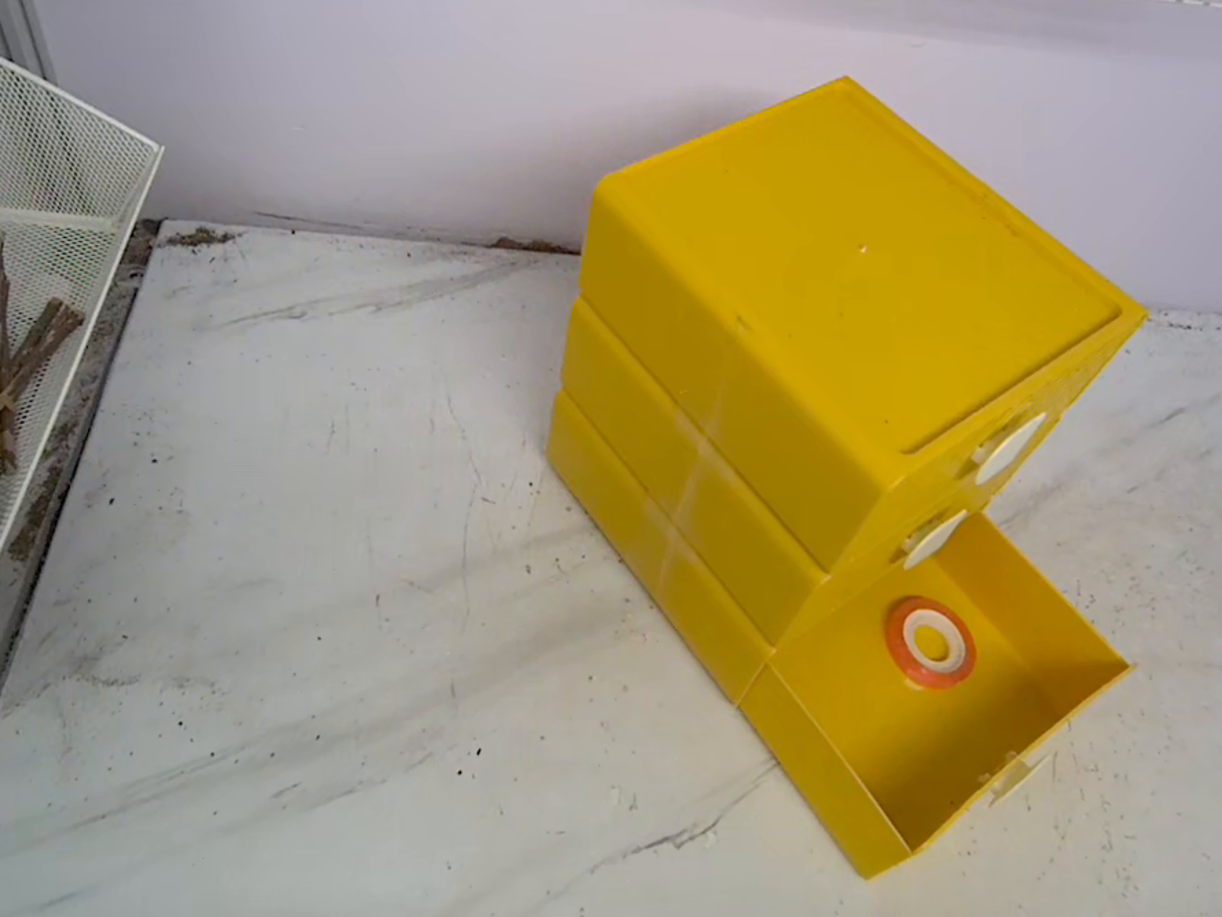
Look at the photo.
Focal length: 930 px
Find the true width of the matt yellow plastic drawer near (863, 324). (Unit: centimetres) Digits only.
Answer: 21.5
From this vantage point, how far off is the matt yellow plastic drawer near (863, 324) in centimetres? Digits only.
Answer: 42.3
